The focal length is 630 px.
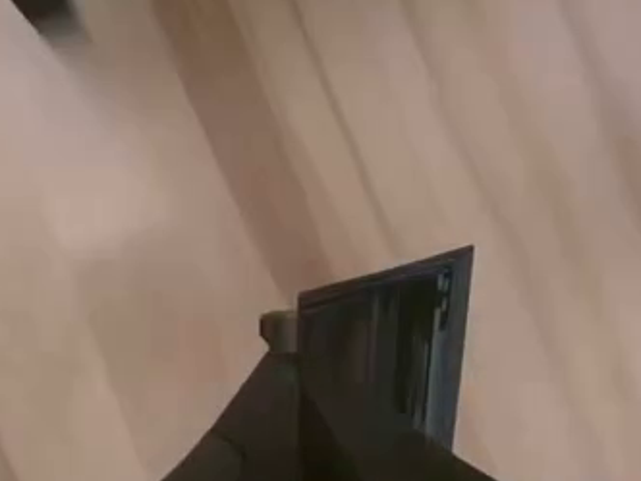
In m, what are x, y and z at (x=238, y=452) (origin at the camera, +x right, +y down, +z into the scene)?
(-0.009, 0.023, 0.067)

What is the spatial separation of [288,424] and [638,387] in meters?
0.208

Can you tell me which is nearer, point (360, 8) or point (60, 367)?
point (60, 367)

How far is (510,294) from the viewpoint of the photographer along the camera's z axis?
241mm

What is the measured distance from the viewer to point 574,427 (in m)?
0.240

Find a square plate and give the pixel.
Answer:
(394, 333)

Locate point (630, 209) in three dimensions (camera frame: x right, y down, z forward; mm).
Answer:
(112, -11, 248)

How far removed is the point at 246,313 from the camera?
9.01 inches

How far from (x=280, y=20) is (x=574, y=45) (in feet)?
0.356

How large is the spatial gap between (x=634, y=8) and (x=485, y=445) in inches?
6.68

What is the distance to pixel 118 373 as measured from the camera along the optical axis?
22.3cm

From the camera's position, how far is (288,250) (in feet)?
0.761

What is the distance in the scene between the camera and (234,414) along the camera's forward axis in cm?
7.7

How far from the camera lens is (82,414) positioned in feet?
0.722

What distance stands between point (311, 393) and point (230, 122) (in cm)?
16.3

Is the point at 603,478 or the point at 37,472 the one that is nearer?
the point at 37,472

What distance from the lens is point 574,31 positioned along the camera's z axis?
249 mm
